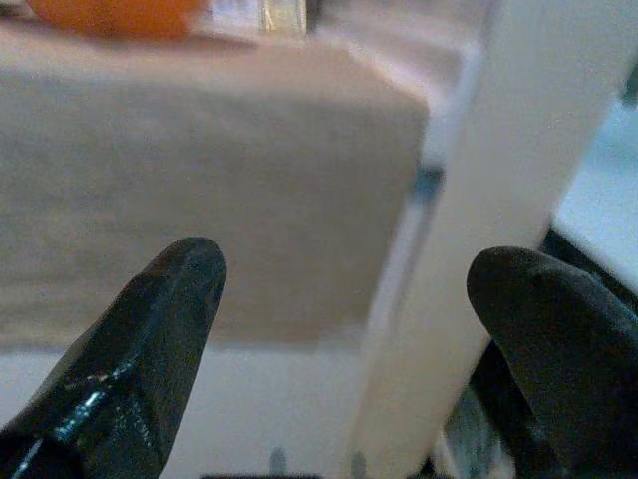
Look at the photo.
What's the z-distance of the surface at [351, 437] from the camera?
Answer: around 45.4 centimetres
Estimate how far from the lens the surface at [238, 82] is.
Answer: around 22.1 centimetres
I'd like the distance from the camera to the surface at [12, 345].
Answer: around 30.3 centimetres
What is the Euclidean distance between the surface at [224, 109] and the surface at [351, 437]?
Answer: around 39.0 centimetres
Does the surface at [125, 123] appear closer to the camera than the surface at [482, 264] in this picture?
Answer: no
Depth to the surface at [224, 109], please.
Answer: around 21.6 centimetres
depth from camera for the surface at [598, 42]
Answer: around 22.8 centimetres
